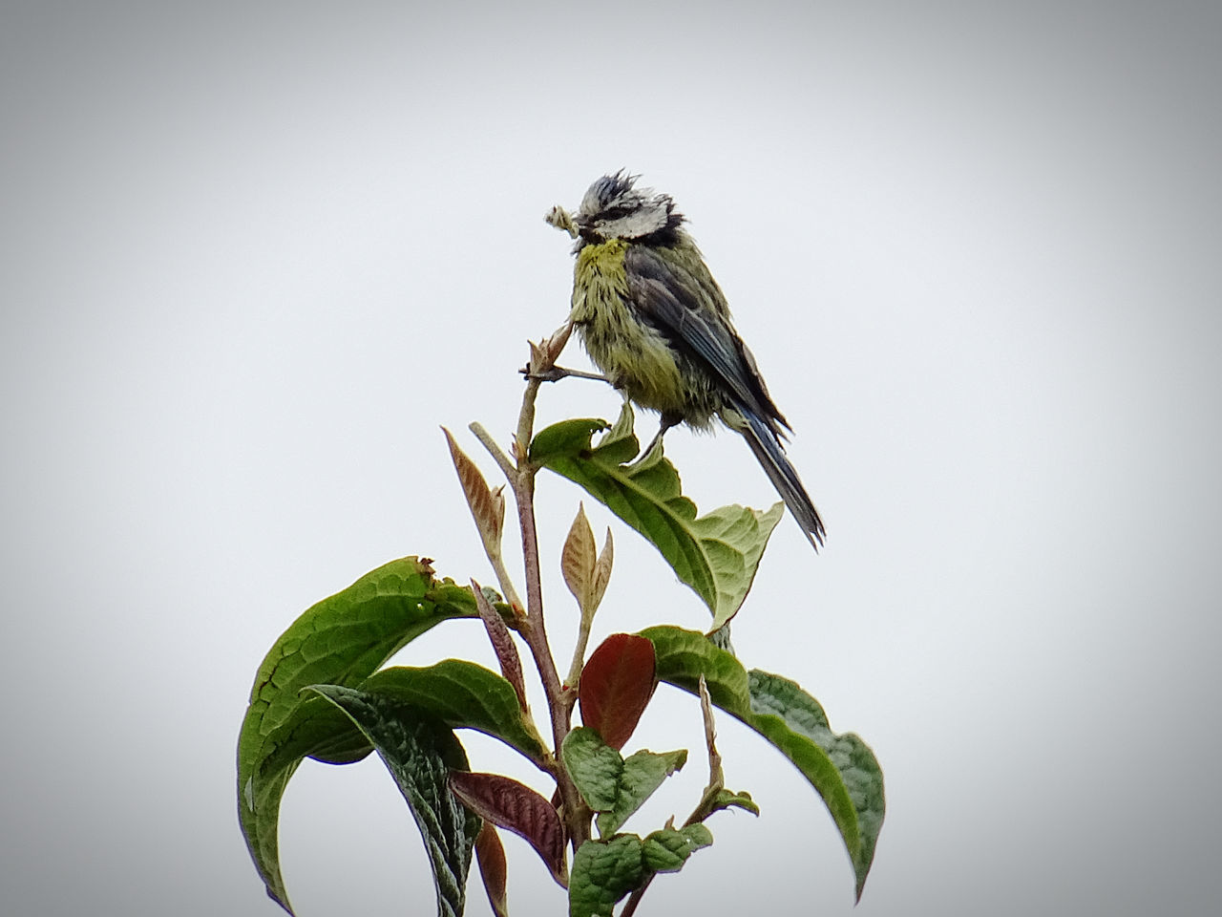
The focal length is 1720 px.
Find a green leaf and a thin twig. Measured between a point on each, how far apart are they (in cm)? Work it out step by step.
Green leaf: at (786, 733), depth ≈ 44.6 cm
Thin twig: at (536, 615), depth ≈ 45.0 cm
Difference in the image plane ≈ 7.2 cm
Depth difference = 45.0 - 44.6 = 0.4 cm
Straight-line distance = √(difference in the image plane² + depth difference²) = √(7.2² + 0.4²) = 7.2 cm
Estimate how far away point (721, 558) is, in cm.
47.9
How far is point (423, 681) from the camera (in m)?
0.453
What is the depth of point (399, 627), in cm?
47.1
